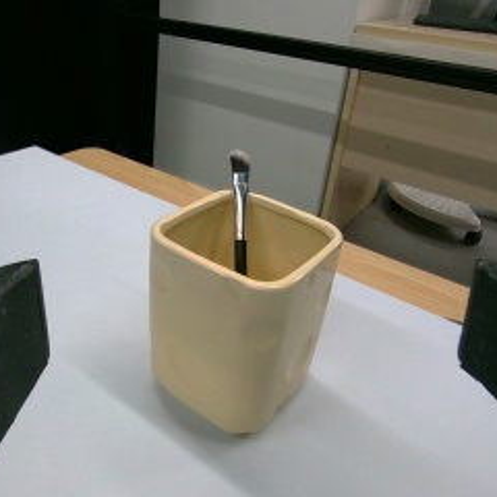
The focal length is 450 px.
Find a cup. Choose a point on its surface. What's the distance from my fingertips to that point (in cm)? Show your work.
Where the fingertips would meet: at (250, 274), depth ~ 11.2 cm
Cup: at (235, 322), depth ~ 20.4 cm
Ahead = object depth - fingertip depth = 20.4 - 11.2 = 9.2 cm
Right of the fingertips ~ 0.0 cm
Down from the fingertips ~ 2.7 cm
Total distance = sqrt(ahead**2 + right**2 + down**2) = sqrt(9.2**2 + 0.0**2 + 2.7**2) = 9.6 cm
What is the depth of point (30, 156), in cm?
58.5
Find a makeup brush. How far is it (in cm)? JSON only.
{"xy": [239, 156], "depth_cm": 26.7}
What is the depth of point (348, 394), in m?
0.28
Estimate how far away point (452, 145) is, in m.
1.25
